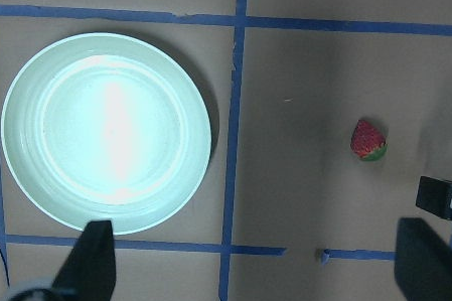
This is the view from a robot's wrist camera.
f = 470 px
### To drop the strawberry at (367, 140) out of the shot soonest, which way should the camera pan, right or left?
Left.

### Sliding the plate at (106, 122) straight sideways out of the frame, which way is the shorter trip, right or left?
Left.

